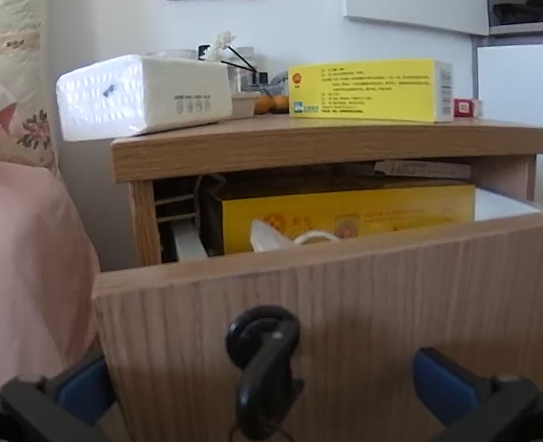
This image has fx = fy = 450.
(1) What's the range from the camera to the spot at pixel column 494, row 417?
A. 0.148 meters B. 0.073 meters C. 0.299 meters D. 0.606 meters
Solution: B. 0.073 meters
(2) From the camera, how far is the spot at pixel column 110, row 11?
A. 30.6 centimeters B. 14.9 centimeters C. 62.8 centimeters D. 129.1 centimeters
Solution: C. 62.8 centimeters
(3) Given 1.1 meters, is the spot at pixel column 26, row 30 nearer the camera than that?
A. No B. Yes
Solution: B. Yes
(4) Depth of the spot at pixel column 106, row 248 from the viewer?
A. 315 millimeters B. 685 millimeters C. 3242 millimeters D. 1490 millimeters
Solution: B. 685 millimeters
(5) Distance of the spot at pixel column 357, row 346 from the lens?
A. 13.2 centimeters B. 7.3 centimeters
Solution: A. 13.2 centimeters
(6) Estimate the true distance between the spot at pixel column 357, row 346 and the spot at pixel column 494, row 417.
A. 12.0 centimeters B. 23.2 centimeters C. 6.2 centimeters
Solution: C. 6.2 centimeters
